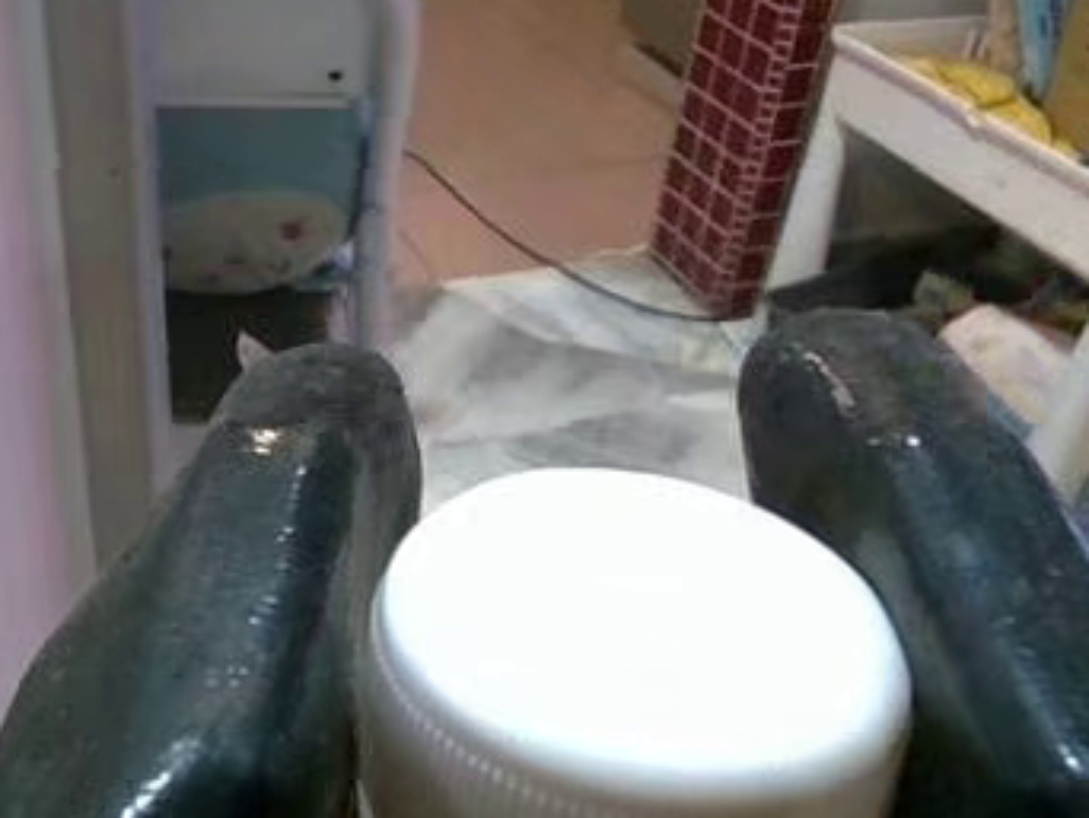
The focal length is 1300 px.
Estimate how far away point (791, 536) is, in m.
0.074
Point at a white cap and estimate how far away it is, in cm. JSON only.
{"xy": [632, 676], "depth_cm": 6.3}
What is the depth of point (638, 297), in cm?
166.0
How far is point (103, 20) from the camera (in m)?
0.467
